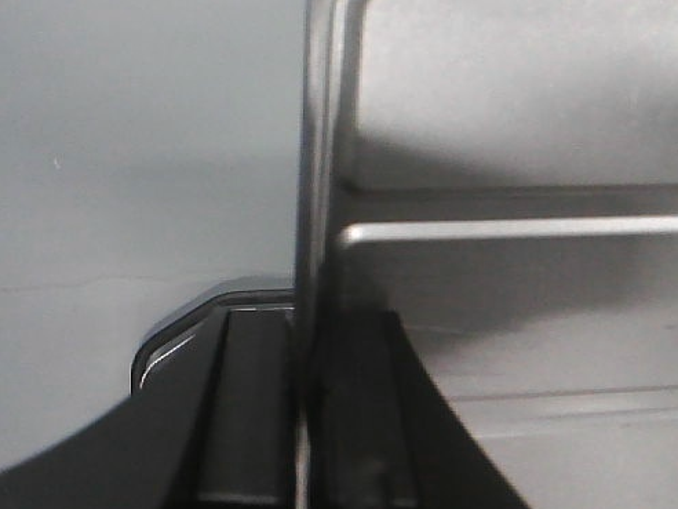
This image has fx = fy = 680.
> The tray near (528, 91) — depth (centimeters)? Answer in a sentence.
The tray near (528, 91) sits about 11 centimetres away.
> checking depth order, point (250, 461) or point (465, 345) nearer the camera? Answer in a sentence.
Point (250, 461) is the nearer one.
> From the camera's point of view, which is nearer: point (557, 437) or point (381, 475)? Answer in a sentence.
Point (381, 475) is nearer.
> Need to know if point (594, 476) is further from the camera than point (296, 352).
yes
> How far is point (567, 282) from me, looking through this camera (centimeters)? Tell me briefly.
Maybe 14 centimetres.
